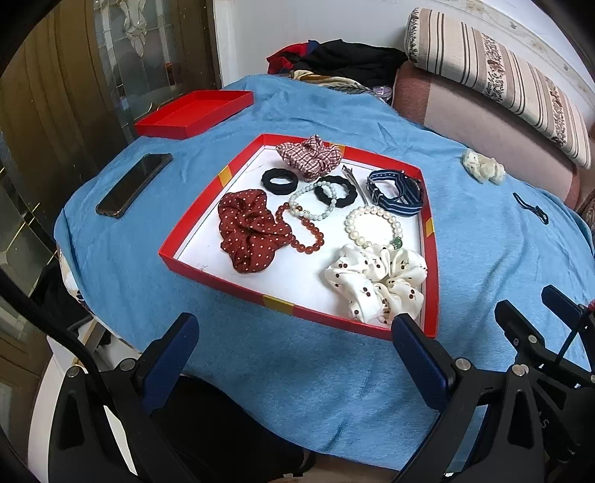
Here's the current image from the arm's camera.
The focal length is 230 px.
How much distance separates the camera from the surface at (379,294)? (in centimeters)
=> 17.6 centimeters.
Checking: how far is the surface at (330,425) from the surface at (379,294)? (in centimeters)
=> 11.7 centimeters.
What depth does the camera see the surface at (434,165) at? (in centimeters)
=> 35.9 centimeters.
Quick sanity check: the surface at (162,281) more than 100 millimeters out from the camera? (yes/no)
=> Yes.
